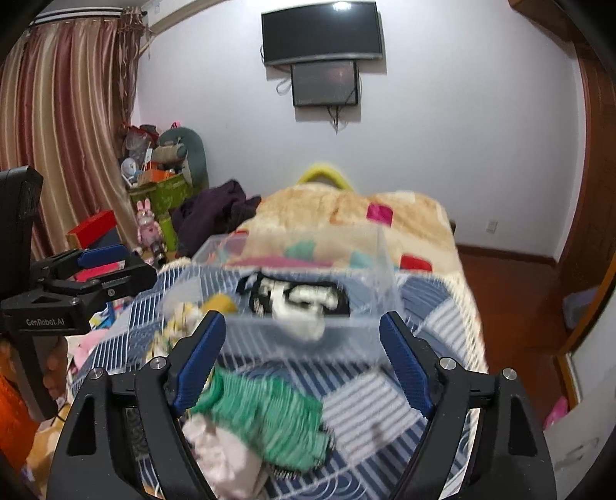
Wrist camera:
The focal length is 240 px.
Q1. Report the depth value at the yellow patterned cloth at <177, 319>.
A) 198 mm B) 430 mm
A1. A)

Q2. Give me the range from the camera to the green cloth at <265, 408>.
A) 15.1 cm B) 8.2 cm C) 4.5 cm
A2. A)

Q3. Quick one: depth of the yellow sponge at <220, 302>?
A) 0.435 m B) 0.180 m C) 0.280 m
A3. C)

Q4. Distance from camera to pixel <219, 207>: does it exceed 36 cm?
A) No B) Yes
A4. B)

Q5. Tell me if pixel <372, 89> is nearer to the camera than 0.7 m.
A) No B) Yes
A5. A)

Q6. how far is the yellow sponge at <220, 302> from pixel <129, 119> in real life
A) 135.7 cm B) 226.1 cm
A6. B)

